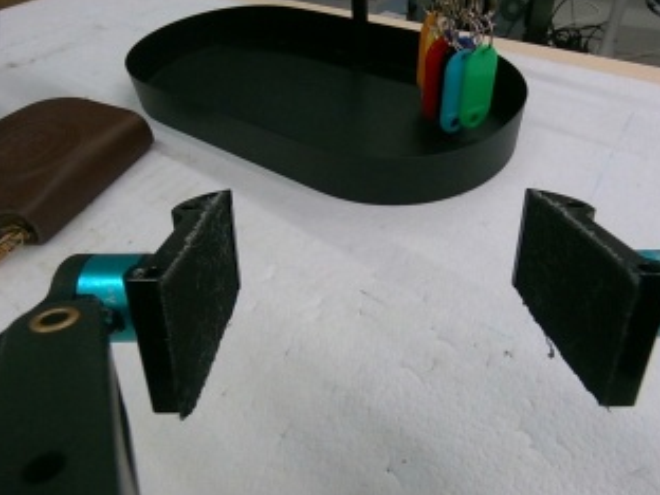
The depth at the surface at x=470, y=276 is 204 millimeters.
Of the surface at x=100, y=364 and the coloured key tags near x=453, y=66, the more distant from the viewpoint is the coloured key tags near x=453, y=66.
From the lens, the surface at x=290, y=409 is about 167 millimeters away.
Along the optical axis, the surface at x=470, y=123 is offset behind the surface at x=438, y=367 by 102 millimeters.
The range from the camera to the surface at x=629, y=411 is 156 millimeters.
The surface at x=9, y=265 sits 235 millimeters from the camera.
